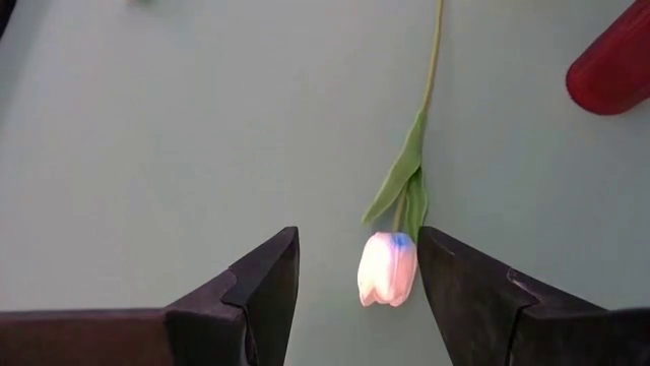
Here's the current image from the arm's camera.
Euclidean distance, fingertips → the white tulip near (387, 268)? approximately 0.096 meters
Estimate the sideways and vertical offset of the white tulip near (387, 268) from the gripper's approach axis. right 0.025 meters and down 0.058 meters
